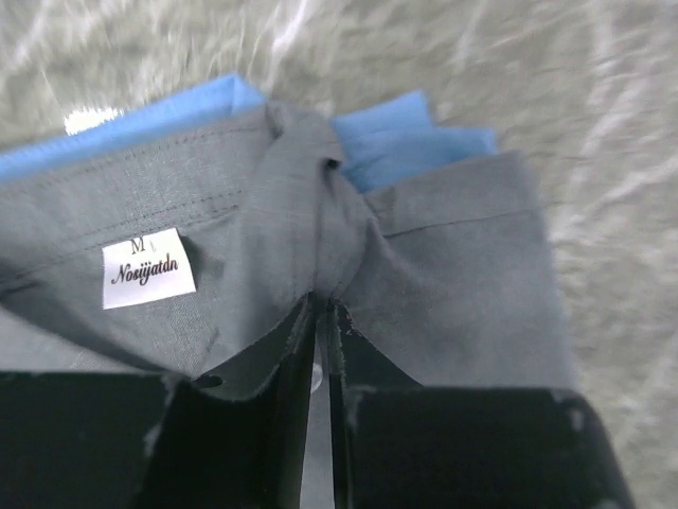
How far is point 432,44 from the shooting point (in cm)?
18.0

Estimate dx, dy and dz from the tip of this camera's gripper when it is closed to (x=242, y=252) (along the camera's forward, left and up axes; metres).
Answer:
(-0.005, 0.027, 0.019)

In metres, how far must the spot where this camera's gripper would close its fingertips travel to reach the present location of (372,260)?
0.03

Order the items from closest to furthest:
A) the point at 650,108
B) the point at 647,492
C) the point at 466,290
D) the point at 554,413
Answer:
the point at 554,413
the point at 466,290
the point at 650,108
the point at 647,492

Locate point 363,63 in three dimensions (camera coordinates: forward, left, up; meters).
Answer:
(0.178, -0.011, 0.084)

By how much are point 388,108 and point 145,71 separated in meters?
0.10

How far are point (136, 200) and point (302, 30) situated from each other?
0.319 feet

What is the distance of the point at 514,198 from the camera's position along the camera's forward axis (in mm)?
168

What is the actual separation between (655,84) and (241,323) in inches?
8.62

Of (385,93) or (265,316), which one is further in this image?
(385,93)

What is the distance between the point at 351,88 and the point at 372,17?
1.18 inches

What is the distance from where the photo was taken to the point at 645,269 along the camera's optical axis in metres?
0.22

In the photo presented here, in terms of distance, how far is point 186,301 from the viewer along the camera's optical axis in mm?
159

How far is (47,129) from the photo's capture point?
0.17m

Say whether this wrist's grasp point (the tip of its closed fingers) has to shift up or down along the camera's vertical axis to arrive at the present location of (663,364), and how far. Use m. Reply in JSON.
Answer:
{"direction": "down", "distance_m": 0.044}

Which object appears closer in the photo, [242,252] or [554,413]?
[554,413]

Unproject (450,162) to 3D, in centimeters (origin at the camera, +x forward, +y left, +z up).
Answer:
(17.2, -4.7, 3.9)

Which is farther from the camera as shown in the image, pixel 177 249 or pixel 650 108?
pixel 650 108

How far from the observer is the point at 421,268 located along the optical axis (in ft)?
0.54

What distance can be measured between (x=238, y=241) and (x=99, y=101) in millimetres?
90

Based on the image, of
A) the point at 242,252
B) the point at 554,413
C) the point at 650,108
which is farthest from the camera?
the point at 650,108

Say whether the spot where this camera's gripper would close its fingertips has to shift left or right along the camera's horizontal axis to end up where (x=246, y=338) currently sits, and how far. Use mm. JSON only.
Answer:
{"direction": "left", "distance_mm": 26}

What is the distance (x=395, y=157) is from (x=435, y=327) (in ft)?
0.23

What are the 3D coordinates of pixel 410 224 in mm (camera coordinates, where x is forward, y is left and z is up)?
(163, -29, 13)

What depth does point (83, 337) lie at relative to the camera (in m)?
0.16

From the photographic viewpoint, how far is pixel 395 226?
0.16 m

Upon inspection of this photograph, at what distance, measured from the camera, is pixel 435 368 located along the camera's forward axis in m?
0.17
